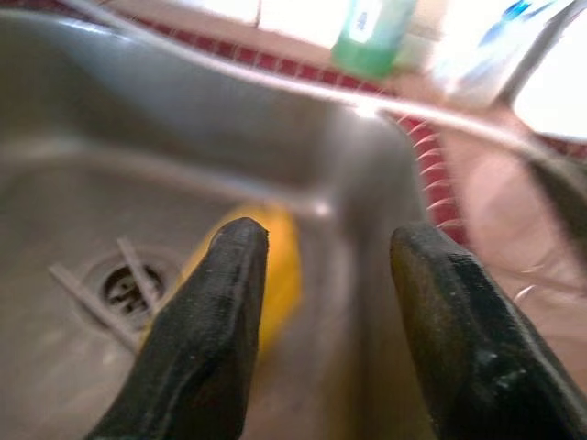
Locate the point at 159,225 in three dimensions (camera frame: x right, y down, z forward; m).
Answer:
(-0.137, 0.012, 0.379)

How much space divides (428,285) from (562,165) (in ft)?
1.228

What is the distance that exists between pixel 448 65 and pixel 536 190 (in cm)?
14.1

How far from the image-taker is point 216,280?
0.222 feet

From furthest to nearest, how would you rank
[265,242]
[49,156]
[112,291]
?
1. [49,156]
2. [112,291]
3. [265,242]

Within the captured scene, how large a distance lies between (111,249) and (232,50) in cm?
21.9

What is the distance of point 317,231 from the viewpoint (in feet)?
1.317

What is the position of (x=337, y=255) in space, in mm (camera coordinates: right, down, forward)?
(47, 42, 381)

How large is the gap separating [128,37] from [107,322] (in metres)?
0.243

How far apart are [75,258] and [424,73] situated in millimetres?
386

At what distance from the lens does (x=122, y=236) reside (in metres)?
0.362

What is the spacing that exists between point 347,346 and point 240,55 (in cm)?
27.5

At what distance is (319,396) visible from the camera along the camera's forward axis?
0.293 metres

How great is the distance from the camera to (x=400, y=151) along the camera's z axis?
0.315 m

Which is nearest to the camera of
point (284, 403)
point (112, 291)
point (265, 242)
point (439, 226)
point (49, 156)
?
point (265, 242)

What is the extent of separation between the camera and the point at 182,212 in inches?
15.60

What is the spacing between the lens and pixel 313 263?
15.22 inches

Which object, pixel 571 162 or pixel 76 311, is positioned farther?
pixel 571 162

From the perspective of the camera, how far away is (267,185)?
1.322 feet

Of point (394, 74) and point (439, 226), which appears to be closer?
point (439, 226)

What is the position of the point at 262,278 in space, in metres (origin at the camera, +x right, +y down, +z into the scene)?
(-0.007, 0.014, 0.083)

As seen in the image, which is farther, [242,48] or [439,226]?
[242,48]

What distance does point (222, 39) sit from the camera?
1.161ft
